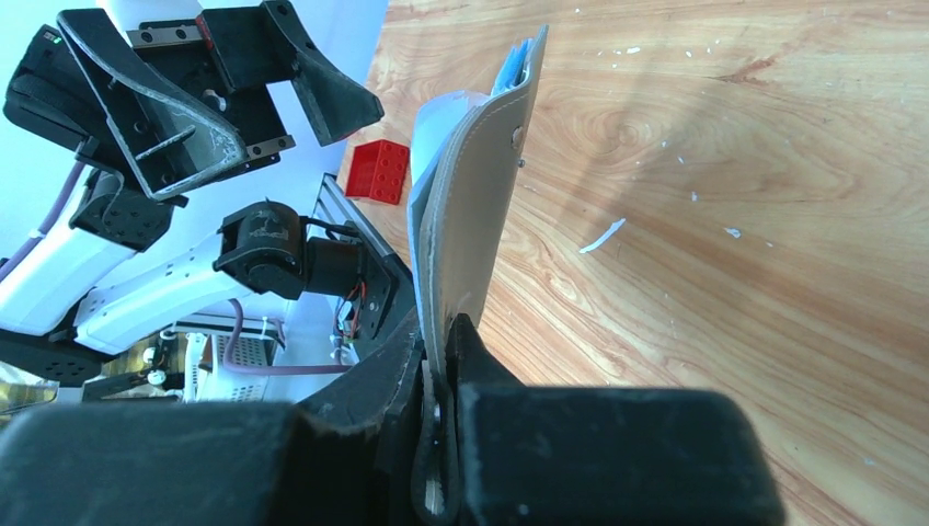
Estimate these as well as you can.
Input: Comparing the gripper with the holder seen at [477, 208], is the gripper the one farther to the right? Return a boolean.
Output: false
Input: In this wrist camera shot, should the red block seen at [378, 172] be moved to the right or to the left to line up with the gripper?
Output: right
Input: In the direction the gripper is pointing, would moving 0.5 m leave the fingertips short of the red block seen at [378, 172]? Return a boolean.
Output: false
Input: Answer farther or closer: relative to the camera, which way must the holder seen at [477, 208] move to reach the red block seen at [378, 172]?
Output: farther
